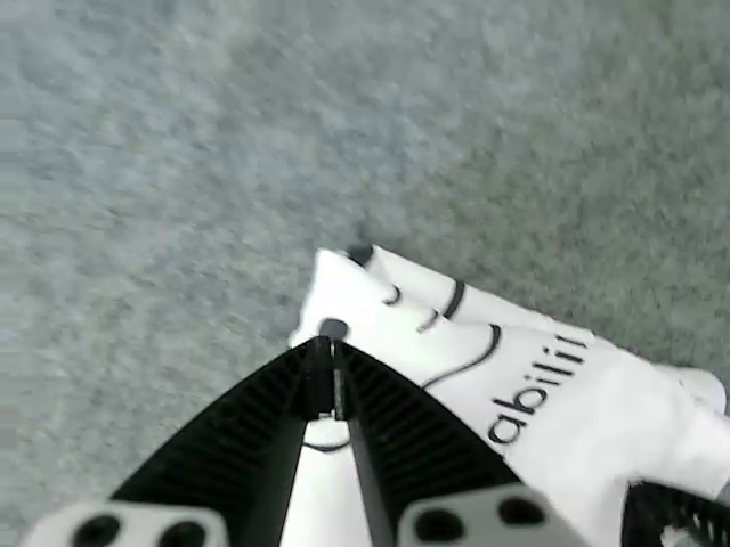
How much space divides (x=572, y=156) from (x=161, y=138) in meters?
0.14

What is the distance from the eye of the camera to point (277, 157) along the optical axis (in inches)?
6.93

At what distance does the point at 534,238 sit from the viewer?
0.622 feet

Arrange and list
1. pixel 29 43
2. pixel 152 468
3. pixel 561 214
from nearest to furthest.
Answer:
1. pixel 152 468
2. pixel 29 43
3. pixel 561 214

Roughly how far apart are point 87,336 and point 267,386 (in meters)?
0.11

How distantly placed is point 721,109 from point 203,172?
17.9 cm

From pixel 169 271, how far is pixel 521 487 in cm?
14.3

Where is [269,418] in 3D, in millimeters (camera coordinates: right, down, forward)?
(-16, 29, 101)

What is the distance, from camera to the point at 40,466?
198 millimetres

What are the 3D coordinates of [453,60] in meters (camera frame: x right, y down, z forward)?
(0.034, -0.068, 0.172)

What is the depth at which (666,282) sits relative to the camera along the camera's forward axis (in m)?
0.19

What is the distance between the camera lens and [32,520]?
20.4cm

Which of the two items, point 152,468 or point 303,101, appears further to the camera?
point 303,101

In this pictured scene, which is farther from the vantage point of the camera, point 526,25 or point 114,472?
point 114,472

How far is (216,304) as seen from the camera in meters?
0.19

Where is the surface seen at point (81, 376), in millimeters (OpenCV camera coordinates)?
(-99, 40, 191)

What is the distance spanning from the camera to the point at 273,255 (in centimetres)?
18.6

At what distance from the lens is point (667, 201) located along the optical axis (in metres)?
0.19

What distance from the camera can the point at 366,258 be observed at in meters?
0.19

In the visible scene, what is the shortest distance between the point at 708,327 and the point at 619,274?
0.138 feet

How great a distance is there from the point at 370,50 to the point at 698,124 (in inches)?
4.59

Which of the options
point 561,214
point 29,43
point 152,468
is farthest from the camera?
point 561,214

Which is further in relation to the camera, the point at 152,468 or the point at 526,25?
the point at 526,25
